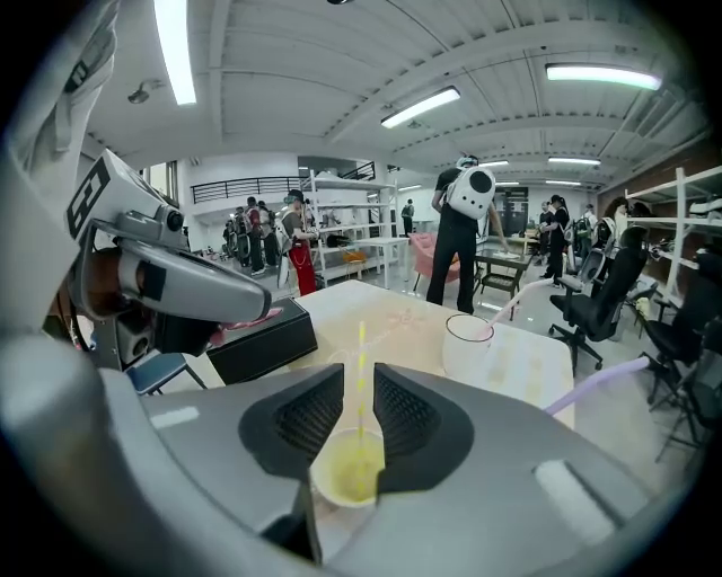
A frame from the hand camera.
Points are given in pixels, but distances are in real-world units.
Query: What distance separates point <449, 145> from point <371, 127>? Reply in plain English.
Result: ~78.8 in
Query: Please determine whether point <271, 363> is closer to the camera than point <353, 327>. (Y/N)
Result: Y
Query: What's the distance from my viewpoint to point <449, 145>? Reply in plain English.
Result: Roughly 124.8 in from the viewpoint.
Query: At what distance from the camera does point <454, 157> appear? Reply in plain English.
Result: Roughly 150.6 in.
